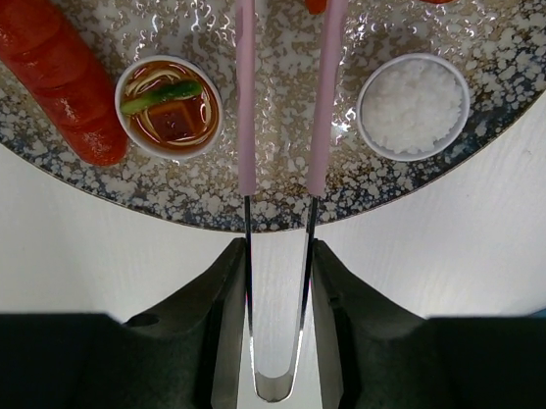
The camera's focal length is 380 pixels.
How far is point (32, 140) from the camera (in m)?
0.171
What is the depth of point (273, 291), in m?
0.248
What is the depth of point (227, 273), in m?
0.103
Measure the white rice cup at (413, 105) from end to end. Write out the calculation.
Physical span ≈ 4.2 cm
Edge pixels: (372, 148), (454, 65)
Span in pixels = sqrt((454 - 372)^2 + (148 - 65)^2) = 117 px
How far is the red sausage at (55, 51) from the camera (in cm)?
13.9
